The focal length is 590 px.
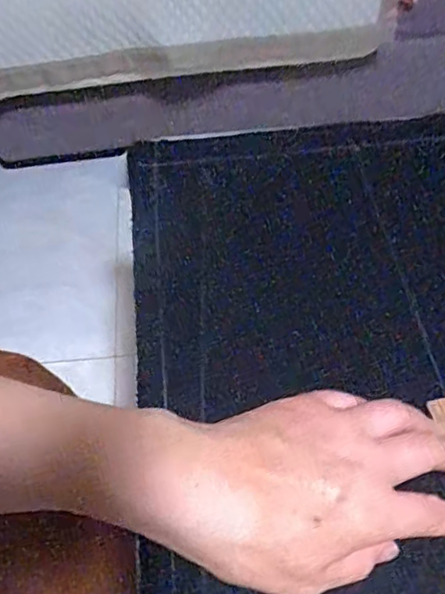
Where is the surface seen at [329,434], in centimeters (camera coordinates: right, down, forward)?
(5.3, 6.9, 29.2)

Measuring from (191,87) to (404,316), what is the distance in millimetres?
674

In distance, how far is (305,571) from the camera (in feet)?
0.849

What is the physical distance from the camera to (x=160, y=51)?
39.80 inches

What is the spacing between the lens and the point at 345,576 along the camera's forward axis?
27.8 centimetres

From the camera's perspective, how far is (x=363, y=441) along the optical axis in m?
0.297

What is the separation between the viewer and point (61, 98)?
1067mm

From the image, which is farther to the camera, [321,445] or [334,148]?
[334,148]

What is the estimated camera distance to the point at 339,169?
1.848ft

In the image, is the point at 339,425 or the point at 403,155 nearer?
the point at 339,425

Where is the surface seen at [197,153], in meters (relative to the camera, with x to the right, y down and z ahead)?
(-0.025, -0.134, 0.564)

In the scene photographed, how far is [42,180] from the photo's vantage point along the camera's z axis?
1197mm

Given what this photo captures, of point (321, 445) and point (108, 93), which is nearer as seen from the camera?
point (321, 445)

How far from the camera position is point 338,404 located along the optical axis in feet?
1.038

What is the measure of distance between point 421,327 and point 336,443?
0.355 metres

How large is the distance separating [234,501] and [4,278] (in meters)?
0.913

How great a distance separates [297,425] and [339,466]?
28 millimetres

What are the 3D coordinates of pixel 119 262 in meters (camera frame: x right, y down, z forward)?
(-0.191, -0.063, 1.082)

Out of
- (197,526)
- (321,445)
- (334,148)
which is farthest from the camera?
(334,148)

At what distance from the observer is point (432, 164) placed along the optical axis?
22.86 inches

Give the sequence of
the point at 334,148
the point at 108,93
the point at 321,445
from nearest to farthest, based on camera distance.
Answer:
the point at 321,445, the point at 334,148, the point at 108,93

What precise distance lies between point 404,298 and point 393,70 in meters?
0.712

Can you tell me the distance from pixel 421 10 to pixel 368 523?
1.037 m
